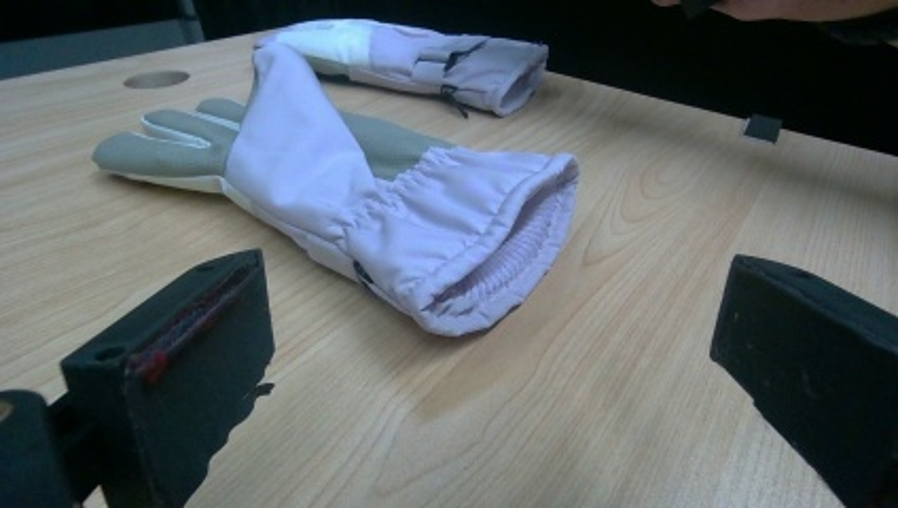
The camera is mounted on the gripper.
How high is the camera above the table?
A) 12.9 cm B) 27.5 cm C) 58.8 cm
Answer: A)
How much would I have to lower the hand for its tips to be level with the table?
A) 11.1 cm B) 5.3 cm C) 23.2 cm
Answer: B)
